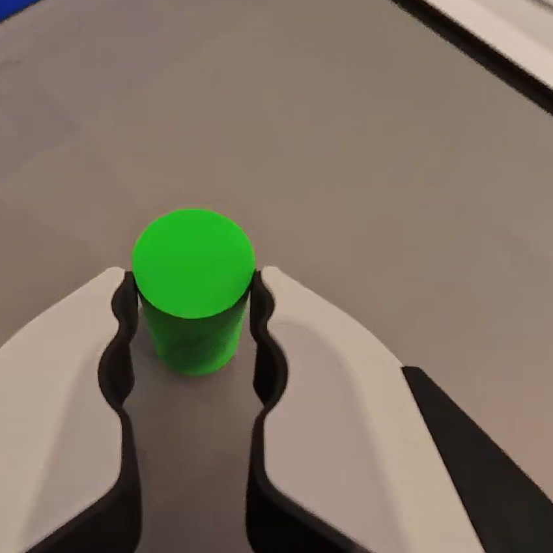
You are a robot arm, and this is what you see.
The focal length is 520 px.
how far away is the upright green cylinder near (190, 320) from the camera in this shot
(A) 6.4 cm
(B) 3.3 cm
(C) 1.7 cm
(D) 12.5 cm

D

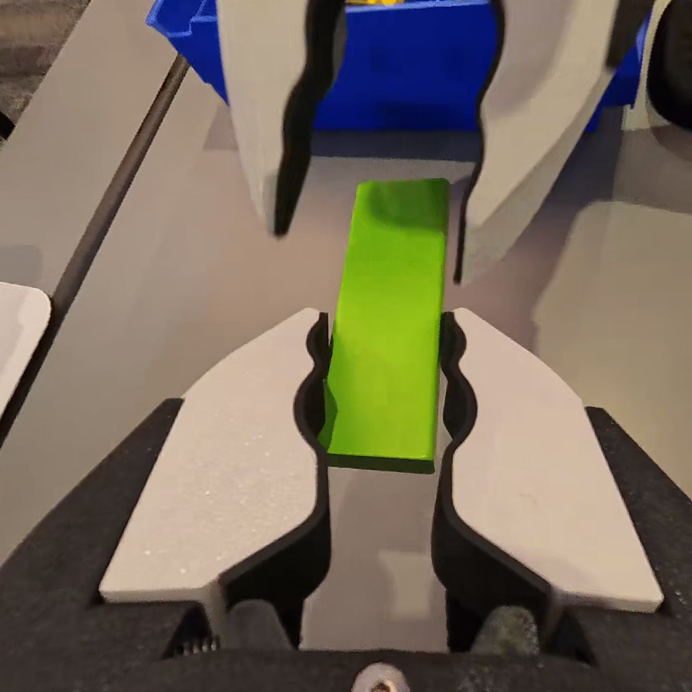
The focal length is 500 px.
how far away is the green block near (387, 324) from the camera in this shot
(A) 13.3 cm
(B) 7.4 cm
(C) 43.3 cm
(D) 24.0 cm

A

